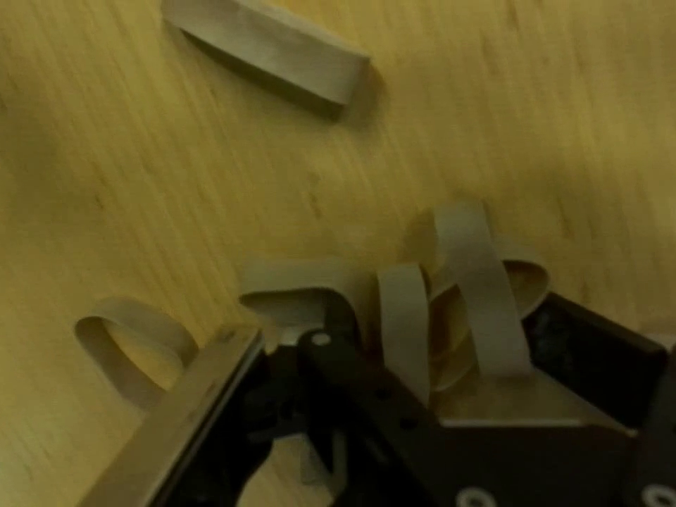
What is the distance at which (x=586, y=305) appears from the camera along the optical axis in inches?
5.94

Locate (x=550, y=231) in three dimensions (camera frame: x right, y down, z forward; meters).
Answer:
(0.061, -0.006, 0.146)

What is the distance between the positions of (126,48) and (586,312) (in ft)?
0.496

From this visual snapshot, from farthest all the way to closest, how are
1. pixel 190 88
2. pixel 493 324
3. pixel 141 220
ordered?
pixel 141 220 > pixel 190 88 > pixel 493 324

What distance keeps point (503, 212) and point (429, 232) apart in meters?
0.022

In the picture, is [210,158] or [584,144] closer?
[584,144]

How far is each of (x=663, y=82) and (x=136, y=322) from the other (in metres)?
0.178

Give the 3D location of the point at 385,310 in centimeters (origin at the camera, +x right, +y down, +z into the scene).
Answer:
(1.3, 1.6, 14.2)

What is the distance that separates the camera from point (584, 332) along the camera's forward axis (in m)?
0.129

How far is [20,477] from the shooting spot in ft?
0.835

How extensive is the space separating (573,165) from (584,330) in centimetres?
4.5

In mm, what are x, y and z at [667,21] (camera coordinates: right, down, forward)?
(80, -56, 123)

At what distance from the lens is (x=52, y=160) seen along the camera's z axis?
0.586 feet

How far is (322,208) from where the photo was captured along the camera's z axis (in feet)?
0.528

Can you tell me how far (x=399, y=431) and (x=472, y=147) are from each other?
88mm

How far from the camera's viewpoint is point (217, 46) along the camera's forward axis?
5.21 inches

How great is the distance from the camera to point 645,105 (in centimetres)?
13.1

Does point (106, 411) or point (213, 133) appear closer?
point (213, 133)

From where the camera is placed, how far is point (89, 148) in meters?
0.173

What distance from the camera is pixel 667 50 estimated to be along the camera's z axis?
12.5 centimetres

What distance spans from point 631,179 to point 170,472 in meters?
0.131

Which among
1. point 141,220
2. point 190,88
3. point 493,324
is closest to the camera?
point 493,324

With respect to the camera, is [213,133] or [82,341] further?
[82,341]
